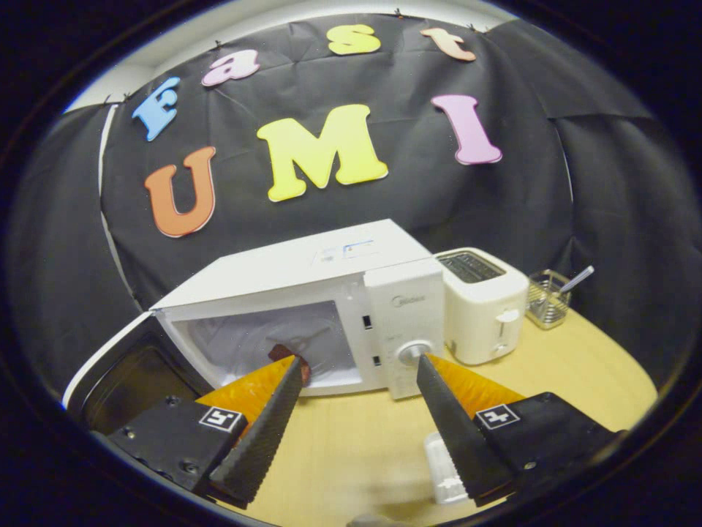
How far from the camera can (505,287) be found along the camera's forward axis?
30.0cm

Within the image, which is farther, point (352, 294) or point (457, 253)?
point (457, 253)

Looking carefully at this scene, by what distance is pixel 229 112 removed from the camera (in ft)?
1.797

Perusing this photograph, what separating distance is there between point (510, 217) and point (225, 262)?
84.7cm

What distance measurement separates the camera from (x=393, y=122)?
59.0 centimetres

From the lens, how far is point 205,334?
31.2 cm

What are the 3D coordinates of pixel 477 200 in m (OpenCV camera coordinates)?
(0.400, -0.229, 0.638)

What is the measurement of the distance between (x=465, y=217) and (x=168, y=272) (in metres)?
1.035

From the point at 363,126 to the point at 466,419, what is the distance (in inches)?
29.89

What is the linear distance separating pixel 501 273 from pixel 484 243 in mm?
388

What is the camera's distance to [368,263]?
0.843ft

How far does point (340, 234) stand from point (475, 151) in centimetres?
55.4

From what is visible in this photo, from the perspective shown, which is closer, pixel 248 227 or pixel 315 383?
pixel 315 383

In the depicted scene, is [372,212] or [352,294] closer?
[352,294]

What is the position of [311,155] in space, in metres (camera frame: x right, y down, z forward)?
(-0.115, -0.364, 0.621)

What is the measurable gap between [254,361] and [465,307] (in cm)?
37.5

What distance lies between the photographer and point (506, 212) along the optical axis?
647 mm

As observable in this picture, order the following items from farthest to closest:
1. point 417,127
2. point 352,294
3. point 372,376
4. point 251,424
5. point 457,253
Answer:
point 417,127
point 457,253
point 372,376
point 352,294
point 251,424

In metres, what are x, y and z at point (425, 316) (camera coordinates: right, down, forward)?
(0.078, 0.062, 0.230)

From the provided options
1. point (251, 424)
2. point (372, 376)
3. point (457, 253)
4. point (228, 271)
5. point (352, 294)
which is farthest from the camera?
point (457, 253)

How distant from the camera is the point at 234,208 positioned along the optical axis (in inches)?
25.27

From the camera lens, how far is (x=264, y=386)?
10.1cm

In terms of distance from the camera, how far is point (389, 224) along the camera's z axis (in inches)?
18.64
